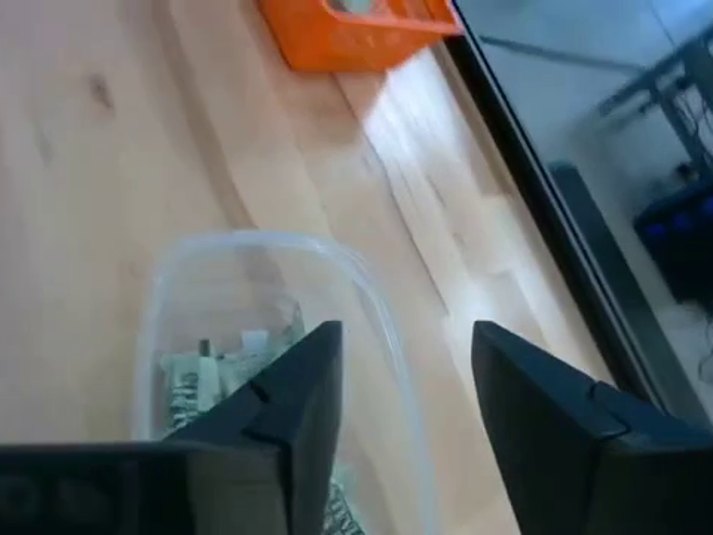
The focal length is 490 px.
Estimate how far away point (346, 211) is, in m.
0.272
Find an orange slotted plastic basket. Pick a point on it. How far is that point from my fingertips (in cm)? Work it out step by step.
Where the fingertips would meet: at (421, 347), depth ≈ 10.9 cm
Orange slotted plastic basket: at (331, 39), depth ≈ 26.7 cm
Ahead = object depth − fingertip depth = 26.7 − 10.9 = 15.8 cm
Right of the fingertips ≈ -3.4 cm
Down from the fingertips ≈ -14.3 cm
Total distance = √(ahead² + right² + down²) = √(15.8² + (-3.4)² + (-14.3)²) = 21.6 cm
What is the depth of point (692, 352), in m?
2.158
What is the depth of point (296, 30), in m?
0.270
